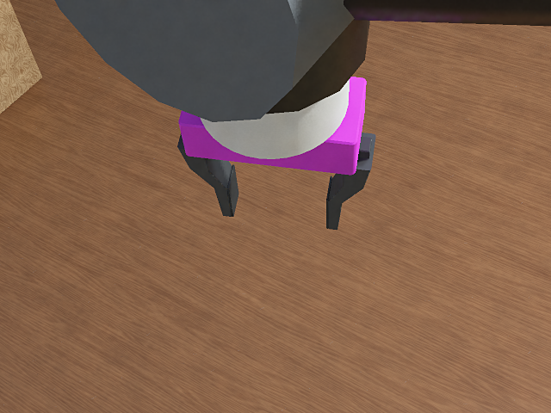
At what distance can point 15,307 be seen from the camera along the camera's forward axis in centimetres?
193.1

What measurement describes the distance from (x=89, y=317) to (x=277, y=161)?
155.3 centimetres

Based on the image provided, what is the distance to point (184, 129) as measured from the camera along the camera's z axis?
0.397 meters

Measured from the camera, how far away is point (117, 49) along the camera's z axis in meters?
0.308

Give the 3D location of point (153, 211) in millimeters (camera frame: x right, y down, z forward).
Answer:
(-279, 11, 2063)

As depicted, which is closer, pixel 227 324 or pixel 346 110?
pixel 346 110

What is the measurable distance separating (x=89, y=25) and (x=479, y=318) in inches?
60.83

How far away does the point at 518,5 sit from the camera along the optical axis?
24.3 cm

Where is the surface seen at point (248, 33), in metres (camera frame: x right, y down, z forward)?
(-0.008, -0.051, 0.262)

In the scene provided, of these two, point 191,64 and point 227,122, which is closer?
point 191,64

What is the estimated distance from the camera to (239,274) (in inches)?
75.15

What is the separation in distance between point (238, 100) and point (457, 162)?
180.0 cm

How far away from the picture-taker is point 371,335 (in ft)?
5.783

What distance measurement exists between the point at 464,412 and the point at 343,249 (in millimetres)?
446

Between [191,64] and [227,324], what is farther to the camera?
[227,324]

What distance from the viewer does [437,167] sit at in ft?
6.675

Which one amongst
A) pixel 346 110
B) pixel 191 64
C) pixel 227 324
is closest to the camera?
pixel 191 64

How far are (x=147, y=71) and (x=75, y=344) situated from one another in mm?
1615

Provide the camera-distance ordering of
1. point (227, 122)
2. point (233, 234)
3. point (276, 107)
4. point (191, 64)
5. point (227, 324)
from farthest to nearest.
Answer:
point (233, 234) → point (227, 324) → point (227, 122) → point (276, 107) → point (191, 64)

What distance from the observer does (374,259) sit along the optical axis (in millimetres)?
1886

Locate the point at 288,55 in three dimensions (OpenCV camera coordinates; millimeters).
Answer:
(4, -43, 259)

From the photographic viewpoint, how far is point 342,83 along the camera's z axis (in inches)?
13.49

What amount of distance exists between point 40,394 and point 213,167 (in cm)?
145.4
